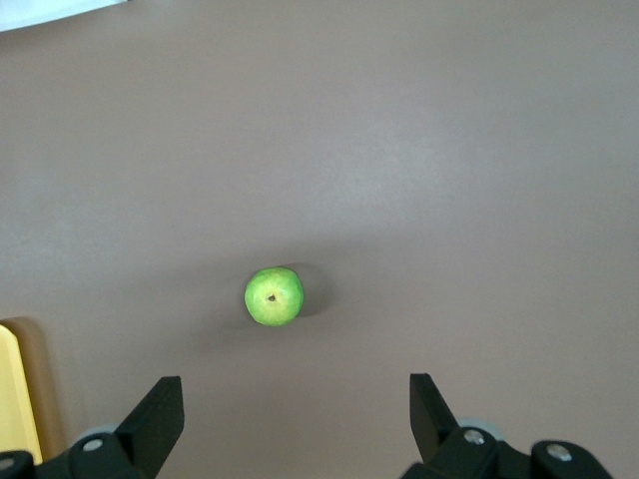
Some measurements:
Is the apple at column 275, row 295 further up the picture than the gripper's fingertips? Yes.
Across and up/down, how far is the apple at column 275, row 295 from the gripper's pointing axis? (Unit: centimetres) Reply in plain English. In the gripper's frame, pointing the fingers straight at the apple at column 275, row 295 calls for a shift of 5 centimetres left and 5 centimetres down.
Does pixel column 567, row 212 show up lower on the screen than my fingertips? No.
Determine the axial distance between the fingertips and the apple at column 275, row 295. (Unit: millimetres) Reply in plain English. Moving straight along its axis, the tool tip reaches the level of the apple at column 275, row 295 after 327 millimetres.
